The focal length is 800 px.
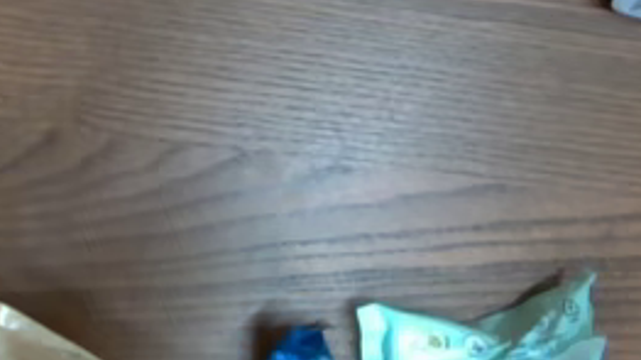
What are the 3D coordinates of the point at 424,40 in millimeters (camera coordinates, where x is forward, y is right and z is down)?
(415, 53, -72)

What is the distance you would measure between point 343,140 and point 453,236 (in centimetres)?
7.5

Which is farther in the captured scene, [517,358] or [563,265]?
[563,265]

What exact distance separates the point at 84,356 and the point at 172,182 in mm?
93

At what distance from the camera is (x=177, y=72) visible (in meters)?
0.393

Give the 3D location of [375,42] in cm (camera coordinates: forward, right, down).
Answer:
(41.0, 2.7, -7.0)

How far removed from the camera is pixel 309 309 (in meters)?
0.403

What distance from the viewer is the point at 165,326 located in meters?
0.391

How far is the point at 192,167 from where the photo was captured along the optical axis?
0.394 metres

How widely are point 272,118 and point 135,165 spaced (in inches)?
2.85

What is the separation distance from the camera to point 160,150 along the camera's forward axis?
392mm

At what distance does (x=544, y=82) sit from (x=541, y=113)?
1.7cm

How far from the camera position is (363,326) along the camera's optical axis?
1.256 feet

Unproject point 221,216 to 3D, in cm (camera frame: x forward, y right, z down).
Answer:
(39.6, -5.0, 1.8)

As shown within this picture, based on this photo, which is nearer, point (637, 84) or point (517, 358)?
point (517, 358)

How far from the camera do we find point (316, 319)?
0.404 metres

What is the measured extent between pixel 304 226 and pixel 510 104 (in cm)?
12.4

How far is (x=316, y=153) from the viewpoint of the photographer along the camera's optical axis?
40.5 centimetres

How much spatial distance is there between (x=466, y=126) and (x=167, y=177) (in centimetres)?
15.5

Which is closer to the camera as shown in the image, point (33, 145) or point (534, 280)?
point (33, 145)

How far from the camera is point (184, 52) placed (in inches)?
15.52
